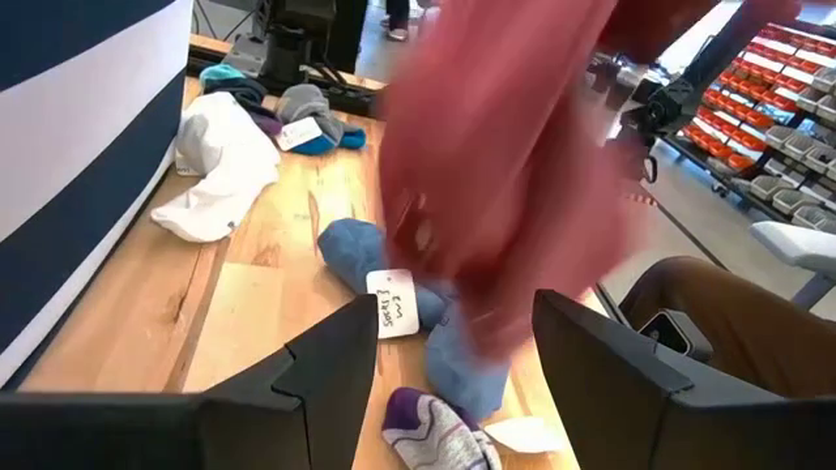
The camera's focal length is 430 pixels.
Question: In a top-to-bottom list of what's in the photo, would the grey purple-striped sock at 439,441 be placed after the white tag at 389,285?
Answer: yes

Question: Which half of the photo, left or right, would you crop off to get rid of the white garment at 225,148?
Answer: left

